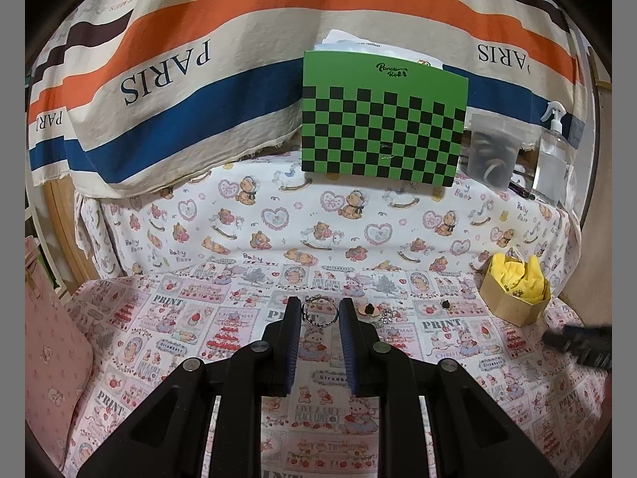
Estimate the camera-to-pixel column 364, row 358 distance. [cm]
approx. 7.1 centimetres
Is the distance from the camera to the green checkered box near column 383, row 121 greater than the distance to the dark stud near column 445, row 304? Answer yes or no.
no
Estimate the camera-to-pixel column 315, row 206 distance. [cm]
approx. 27.0 centimetres
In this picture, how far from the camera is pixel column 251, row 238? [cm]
approx. 30.0 centimetres
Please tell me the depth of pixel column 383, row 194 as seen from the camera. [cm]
approx. 25.7 centimetres
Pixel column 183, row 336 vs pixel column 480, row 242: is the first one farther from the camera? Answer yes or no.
no
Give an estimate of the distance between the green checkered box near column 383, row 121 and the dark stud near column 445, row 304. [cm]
approx. 23.0 centimetres
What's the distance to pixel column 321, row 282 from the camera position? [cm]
approx. 28.7 centimetres
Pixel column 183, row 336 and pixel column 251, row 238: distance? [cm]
approx. 15.8 centimetres
